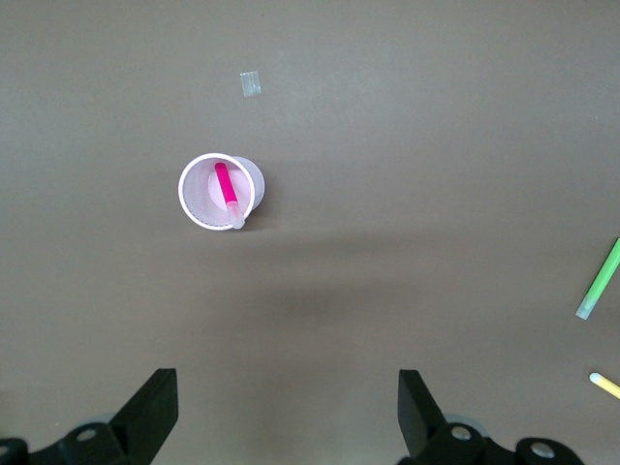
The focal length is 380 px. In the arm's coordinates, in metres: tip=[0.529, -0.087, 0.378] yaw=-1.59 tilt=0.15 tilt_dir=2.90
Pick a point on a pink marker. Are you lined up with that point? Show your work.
Pink marker: pixel (235, 215)
Going straight down, the gripper lands at: (314, 218)
Error right in the picture ≈ -0.087 m
Error up in the picture ≈ 0.024 m
Picture right, in the arm's axes = (cos(yaw), sin(yaw)) = (cos(-1.59), sin(-1.59)) = (-0.019, -1.000)
Picture up, in the arm's axes = (-sin(yaw), cos(yaw)) = (1.000, -0.019)
Move = error right * picture right + error up * picture up = -0.087 * (-0.019, -1.000) + 0.024 * (1.000, -0.019) = (0.026, 0.087) m
Target = tip + move = (0.529, -0.087) + (0.026, 0.087) = (0.555, 0.000) m
Distance to move = sqrt(0.026^2 + 0.087^2) = 0.091 m
Lined up (within 0.02 m)? 0.091 >= 0.02, so no
